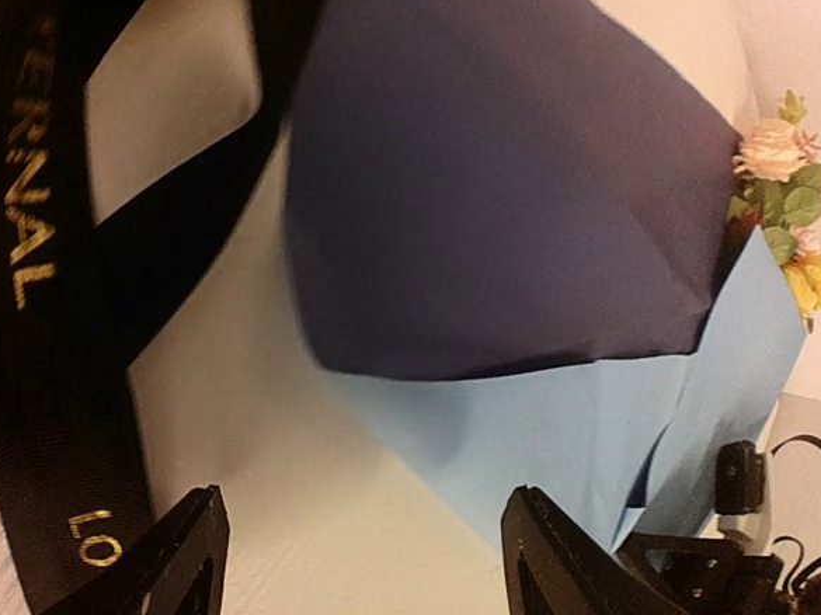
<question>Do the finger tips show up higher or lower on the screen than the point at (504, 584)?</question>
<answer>In the camera image, the finger tips appear higher than the point at (504, 584).</answer>
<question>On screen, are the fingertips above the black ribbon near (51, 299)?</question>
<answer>No.</answer>
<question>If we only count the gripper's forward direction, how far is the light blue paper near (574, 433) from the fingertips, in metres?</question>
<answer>Approx. 0.075 m.</answer>
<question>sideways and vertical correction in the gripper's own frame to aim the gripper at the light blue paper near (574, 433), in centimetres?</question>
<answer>Shift 8.7 cm to the right and 5.7 cm down.</answer>
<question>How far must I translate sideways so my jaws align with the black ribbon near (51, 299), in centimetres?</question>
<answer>Something like 5.9 cm to the left.</answer>
